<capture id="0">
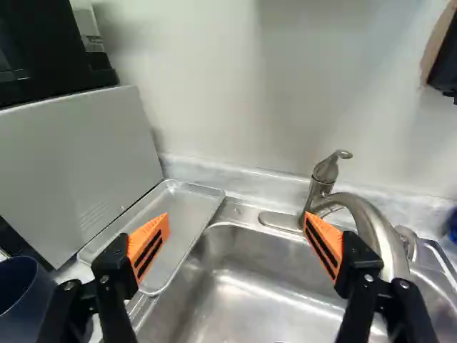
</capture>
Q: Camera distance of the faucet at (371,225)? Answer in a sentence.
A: The distance from the camera to the faucet at (371,225) is 20.8 centimetres.
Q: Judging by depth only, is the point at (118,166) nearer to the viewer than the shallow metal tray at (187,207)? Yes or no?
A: Yes
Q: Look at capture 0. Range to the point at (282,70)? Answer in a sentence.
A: As far as I can tell, the point at (282,70) is 37.2 centimetres from the camera.
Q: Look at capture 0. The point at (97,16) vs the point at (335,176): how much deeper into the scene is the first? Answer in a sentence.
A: The additional distance from the camera to the point at (97,16), beyond the point at (335,176), is 8.7 centimetres.
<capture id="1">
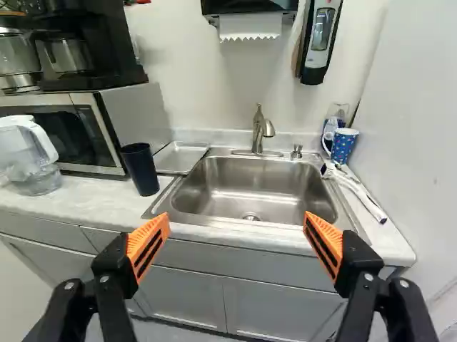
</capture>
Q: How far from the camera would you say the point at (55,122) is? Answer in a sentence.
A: Measured from the camera, the point at (55,122) is 55.2 centimetres away.
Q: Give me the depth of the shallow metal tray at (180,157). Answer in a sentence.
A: The shallow metal tray at (180,157) appears at a camera distance of 78.2 centimetres.
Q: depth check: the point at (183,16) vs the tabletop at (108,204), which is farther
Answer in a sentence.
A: Of the pair the point at (183,16) and the tabletop at (108,204), the one farther out is the point at (183,16).
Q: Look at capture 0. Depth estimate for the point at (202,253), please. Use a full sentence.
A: The distance between the camera and the point at (202,253) comes out to 43.4 centimetres.
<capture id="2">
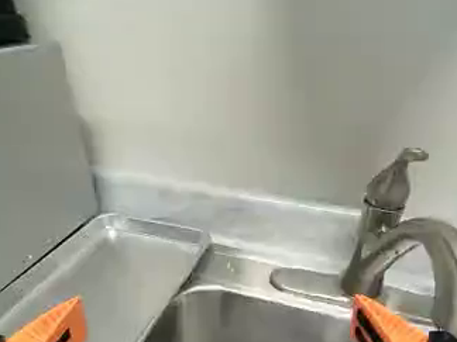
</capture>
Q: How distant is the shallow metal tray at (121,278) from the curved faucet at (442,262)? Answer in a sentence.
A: distance from the curved faucet at (442,262) to the shallow metal tray at (121,278) is roughly 42.2 centimetres
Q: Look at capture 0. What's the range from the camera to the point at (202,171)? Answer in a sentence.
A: The point at (202,171) appears at a camera distance of 56.7 centimetres.
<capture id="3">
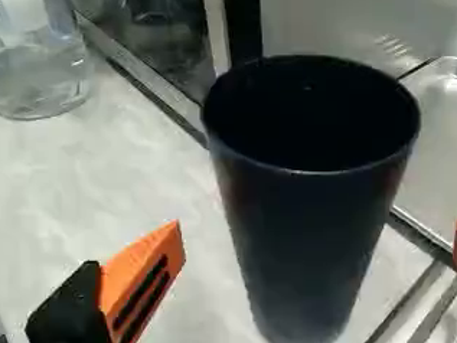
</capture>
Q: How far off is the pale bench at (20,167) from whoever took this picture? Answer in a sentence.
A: The pale bench at (20,167) lies at roughly 39.7 centimetres from the camera.
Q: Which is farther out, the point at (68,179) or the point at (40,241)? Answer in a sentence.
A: From the camera's viewpoint, the farther of the point at (68,179) and the point at (40,241) is the point at (68,179).
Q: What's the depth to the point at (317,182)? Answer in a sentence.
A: The point at (317,182) appears at a camera distance of 10.3 centimetres.
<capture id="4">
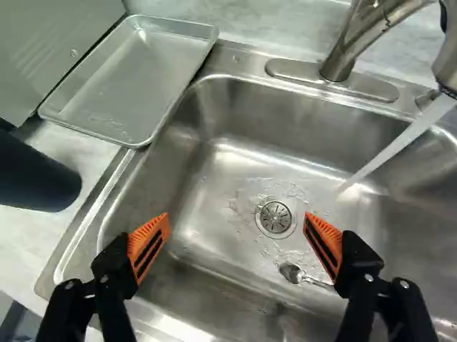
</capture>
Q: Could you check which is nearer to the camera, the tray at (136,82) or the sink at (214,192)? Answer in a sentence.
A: The nearer to the camera, of the tray at (136,82) and the sink at (214,192), is the tray.
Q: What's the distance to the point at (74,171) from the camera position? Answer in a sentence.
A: The picture puts the point at (74,171) at a depth of 26.3 centimetres.
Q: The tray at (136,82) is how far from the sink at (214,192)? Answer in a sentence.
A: The direct distance between the sink at (214,192) and the tray at (136,82) works out to 30.2 centimetres.
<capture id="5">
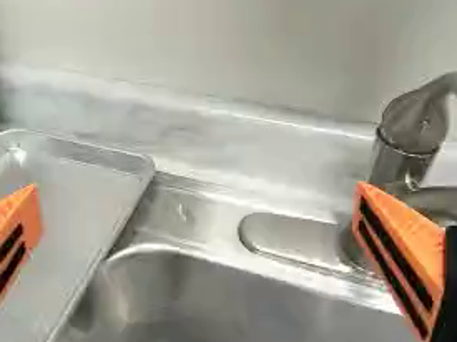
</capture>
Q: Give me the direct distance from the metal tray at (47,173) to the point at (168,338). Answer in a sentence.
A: The estimated distance from the point at (168,338) to the metal tray at (47,173) is 24.8 centimetres.
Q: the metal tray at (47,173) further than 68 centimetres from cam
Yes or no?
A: No
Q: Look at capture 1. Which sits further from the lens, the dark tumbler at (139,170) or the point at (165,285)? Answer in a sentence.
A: Measured from the camera, the farther of the point at (165,285) and the dark tumbler at (139,170) is the point at (165,285).
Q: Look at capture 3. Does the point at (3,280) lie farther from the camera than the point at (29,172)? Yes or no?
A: No
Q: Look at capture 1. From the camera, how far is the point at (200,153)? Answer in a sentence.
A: The range from the camera to the point at (200,153) is 81.2 centimetres.
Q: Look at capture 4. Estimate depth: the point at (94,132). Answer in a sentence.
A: The camera sees the point at (94,132) at a depth of 26.8 centimetres.
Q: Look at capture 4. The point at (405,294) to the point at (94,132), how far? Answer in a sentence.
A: A straight line from the point at (405,294) to the point at (94,132) would be 39.2 centimetres long.
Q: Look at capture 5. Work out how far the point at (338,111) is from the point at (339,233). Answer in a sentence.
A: A string stretched from the point at (338,111) to the point at (339,233) would measure 13.2 centimetres.
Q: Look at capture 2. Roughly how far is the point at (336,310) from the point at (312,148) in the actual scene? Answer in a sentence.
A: As the crow flies, the point at (336,310) to the point at (312,148) is 24.3 centimetres.
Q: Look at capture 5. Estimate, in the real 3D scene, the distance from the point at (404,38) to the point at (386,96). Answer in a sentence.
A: The actual distance between the point at (404,38) and the point at (386,96) is close to 6.7 centimetres.
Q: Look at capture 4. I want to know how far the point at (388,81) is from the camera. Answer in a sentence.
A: The camera sees the point at (388,81) at a depth of 32.7 centimetres.
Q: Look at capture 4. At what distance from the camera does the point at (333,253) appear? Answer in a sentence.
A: The distance from the camera to the point at (333,253) is 12.4 centimetres.
